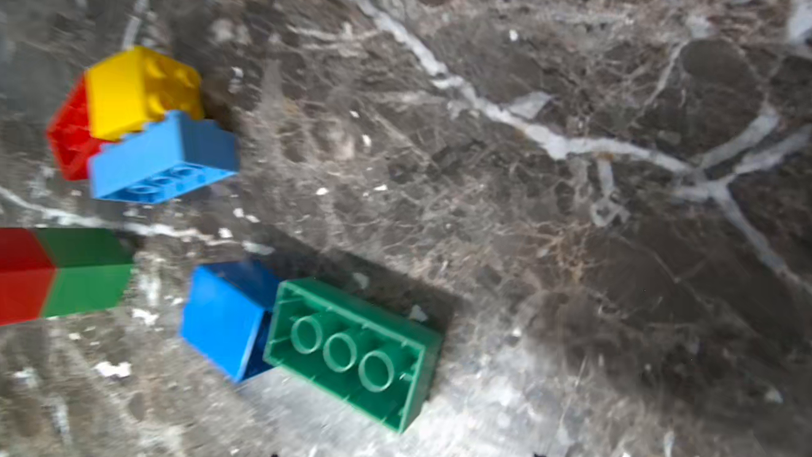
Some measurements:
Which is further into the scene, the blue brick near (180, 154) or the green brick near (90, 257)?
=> the green brick
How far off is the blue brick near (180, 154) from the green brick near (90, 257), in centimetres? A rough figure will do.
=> 10 cm
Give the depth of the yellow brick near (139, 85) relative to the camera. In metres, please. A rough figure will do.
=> 0.19 m
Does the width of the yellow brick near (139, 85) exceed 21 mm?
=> yes
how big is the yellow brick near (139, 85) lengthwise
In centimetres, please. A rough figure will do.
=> 5 cm
